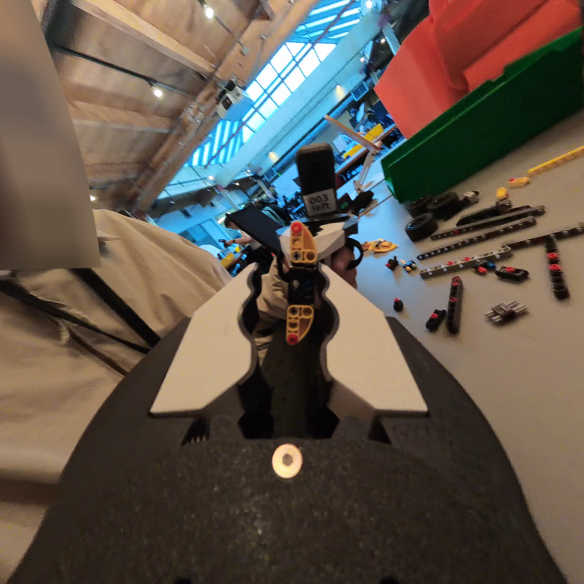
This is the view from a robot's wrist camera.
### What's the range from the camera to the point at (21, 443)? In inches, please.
Roughly 7.3 in.

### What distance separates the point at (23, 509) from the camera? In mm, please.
Roughly 171 mm.

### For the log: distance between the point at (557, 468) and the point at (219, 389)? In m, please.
Roughly 0.163 m.

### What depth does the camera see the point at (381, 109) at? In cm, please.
Roughly 441.1 cm.

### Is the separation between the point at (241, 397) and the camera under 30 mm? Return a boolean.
False

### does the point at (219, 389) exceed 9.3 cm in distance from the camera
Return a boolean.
False

